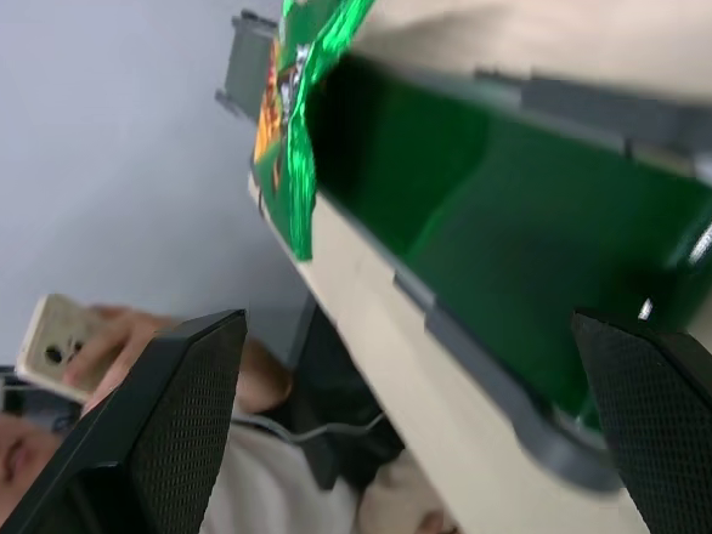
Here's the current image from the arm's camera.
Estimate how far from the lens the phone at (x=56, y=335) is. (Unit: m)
About 0.372 metres from the camera.

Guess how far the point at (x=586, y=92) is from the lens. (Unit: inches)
Around 5.6 inches.

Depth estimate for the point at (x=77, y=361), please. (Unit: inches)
Close to 14.7 inches.

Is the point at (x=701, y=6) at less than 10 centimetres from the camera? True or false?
False.

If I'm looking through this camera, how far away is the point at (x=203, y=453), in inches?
3.0 inches.

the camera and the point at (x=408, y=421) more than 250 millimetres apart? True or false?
True.

